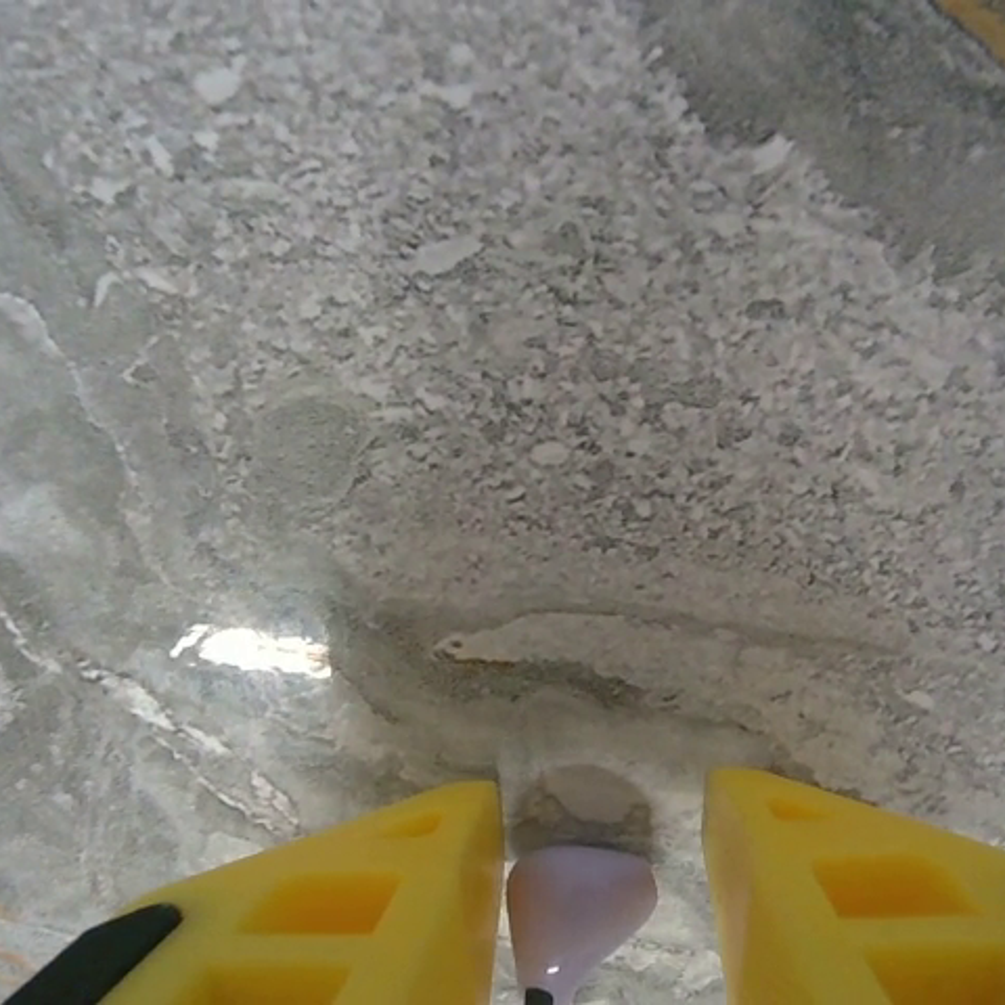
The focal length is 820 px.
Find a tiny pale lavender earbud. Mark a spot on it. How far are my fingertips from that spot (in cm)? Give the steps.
Where the fingertips would meet: pixel (604, 813), depth ≈ 9.3 cm
Tiny pale lavender earbud: pixel (581, 899), depth ≈ 8.9 cm
Forward = object depth - fingertip depth = 8.9 - 9.3 = -0.4 cm
Right of the fingertips ≈ -0.3 cm
Down from the fingertips ≈ 0.8 cm
Distance = √(forward² + right² + down²) = √((-0.4)² + (-0.3)² + 0.8²) = 0.9 cm
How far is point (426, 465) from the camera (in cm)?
7.9
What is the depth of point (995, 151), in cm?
7.0
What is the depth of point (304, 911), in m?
0.071
